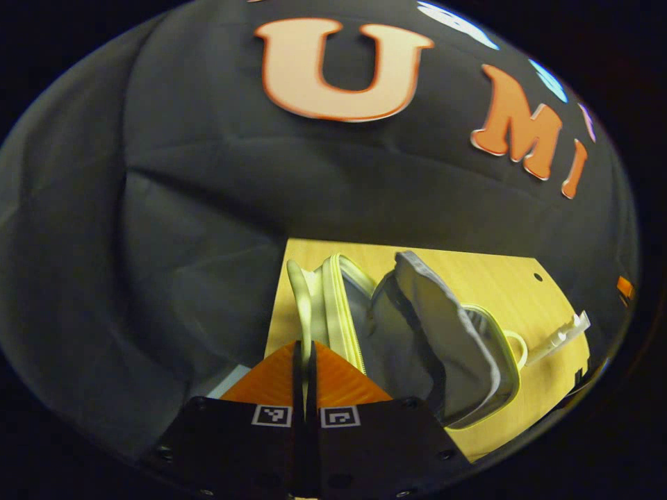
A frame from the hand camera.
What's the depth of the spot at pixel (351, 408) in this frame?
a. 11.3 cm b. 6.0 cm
b. 6.0 cm
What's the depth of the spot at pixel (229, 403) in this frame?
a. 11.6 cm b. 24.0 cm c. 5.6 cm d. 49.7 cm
c. 5.6 cm
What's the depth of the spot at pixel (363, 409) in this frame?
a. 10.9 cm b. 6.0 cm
b. 6.0 cm
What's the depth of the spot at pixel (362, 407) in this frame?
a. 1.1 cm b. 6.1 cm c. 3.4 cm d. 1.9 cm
b. 6.1 cm
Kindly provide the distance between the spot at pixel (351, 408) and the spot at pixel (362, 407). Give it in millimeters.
4 mm.
